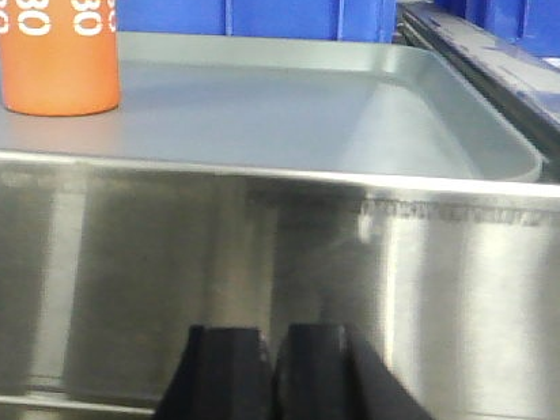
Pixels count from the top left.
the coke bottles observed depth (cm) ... Coke bottles not visible.
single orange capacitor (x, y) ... [53, 0]
